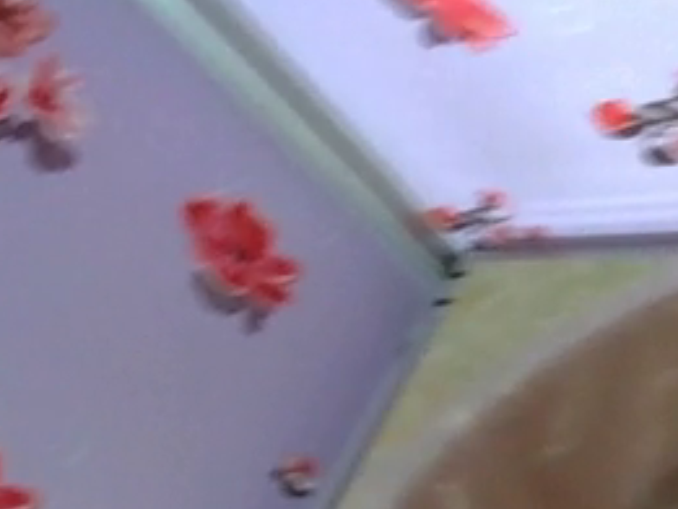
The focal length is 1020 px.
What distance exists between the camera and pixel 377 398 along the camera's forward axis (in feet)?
2.91

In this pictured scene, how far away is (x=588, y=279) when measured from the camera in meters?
0.74

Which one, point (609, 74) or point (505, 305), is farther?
point (505, 305)

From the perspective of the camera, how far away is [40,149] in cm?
73.0

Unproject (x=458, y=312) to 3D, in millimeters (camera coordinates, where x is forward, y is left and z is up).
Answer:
(818, -97, -48)

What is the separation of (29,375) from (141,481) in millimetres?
117

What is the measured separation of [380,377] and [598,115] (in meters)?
0.34

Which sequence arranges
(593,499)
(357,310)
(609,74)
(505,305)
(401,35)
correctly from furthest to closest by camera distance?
(357,310), (505,305), (401,35), (609,74), (593,499)

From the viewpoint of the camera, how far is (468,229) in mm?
868

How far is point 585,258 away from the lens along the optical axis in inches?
29.68

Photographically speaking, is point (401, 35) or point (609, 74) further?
point (401, 35)

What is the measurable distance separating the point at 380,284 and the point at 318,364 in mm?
95

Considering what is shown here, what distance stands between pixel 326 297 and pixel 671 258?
0.981ft

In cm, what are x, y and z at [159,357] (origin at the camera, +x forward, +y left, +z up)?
(77.4, 13.5, -7.9)

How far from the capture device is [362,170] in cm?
85.5

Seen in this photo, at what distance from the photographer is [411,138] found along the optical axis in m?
0.80

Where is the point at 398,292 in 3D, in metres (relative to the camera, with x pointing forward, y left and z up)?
(0.909, -0.054, -0.035)

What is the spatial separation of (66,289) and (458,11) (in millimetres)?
331

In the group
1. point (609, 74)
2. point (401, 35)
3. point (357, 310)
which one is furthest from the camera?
point (357, 310)

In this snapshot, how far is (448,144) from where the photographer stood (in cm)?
78.2

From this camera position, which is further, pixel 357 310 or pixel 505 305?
pixel 357 310

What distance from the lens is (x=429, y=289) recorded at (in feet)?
3.00

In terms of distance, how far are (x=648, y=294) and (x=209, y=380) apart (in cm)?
58.3
